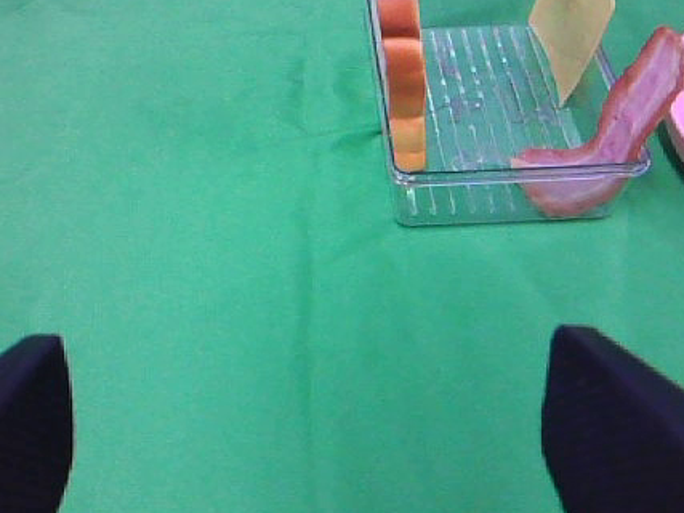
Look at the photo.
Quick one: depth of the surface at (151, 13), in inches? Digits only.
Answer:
21.8
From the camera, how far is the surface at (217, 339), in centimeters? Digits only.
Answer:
40.6
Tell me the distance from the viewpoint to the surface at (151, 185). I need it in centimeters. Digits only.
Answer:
46.2
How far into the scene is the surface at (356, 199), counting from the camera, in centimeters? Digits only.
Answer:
45.9
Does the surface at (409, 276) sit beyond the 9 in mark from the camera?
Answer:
yep
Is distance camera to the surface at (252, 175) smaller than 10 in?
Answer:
nope
